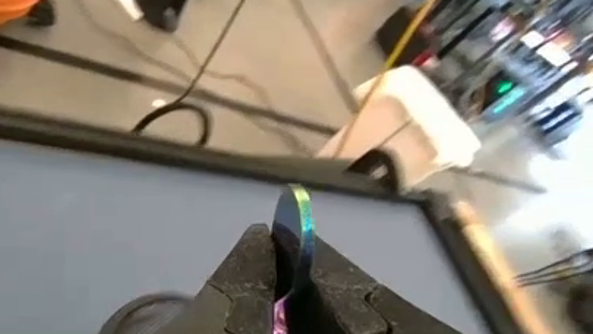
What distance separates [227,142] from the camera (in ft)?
6.515

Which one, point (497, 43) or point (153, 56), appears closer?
point (153, 56)

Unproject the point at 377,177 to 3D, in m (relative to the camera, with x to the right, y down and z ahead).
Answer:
(0.110, 0.015, 0.686)

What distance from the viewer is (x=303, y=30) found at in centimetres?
334.7

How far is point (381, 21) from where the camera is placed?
4690 mm

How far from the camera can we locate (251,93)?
2.373 m

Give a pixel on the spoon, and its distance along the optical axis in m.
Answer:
(295, 219), 0.091 m

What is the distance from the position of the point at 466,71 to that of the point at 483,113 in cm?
43.6

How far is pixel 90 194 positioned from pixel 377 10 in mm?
4812

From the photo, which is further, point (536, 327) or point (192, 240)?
point (536, 327)

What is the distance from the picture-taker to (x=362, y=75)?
11.406 ft

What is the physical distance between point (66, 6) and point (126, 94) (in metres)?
0.472

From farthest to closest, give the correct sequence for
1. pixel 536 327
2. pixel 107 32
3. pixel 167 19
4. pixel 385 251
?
pixel 167 19
pixel 107 32
pixel 536 327
pixel 385 251

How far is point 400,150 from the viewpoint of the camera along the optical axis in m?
1.934

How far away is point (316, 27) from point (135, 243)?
3356 mm

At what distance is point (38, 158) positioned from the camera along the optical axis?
0.347 metres

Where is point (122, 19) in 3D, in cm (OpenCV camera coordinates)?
(-77.3, -65.4, 201.8)

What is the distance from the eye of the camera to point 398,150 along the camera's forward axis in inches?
76.34
